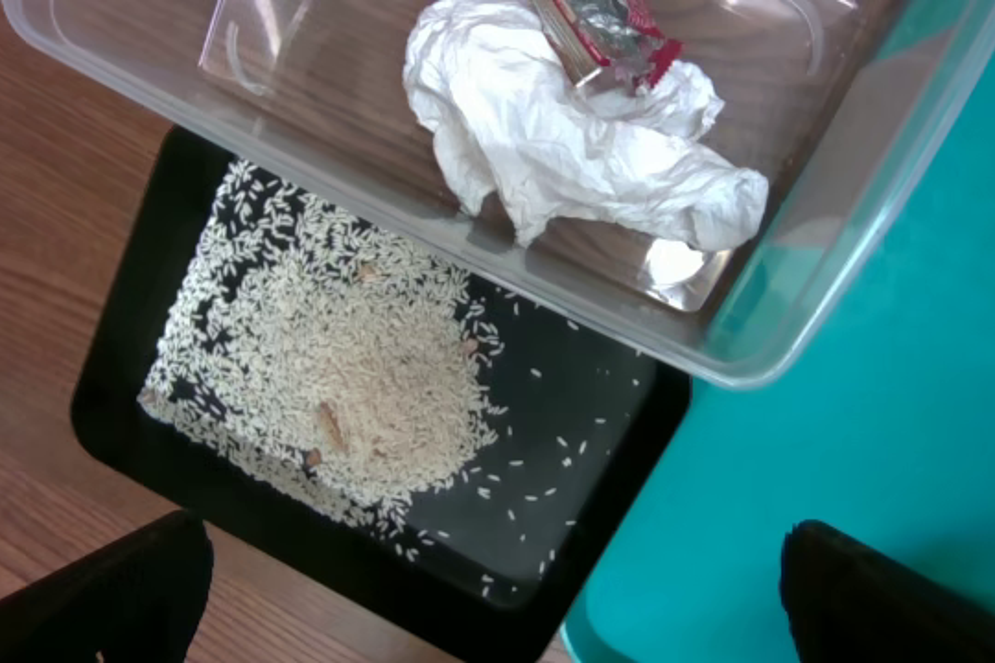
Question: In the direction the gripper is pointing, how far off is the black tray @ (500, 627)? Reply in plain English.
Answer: I'd say 14.8 centimeters.

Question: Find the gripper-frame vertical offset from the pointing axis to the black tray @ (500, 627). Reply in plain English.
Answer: The black tray @ (500, 627) is 21.1 centimeters down.

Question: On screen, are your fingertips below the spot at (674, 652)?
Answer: No.

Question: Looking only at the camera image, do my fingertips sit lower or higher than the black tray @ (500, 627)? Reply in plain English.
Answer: In the camera image, the fingertips appear higher than the black tray @ (500, 627).

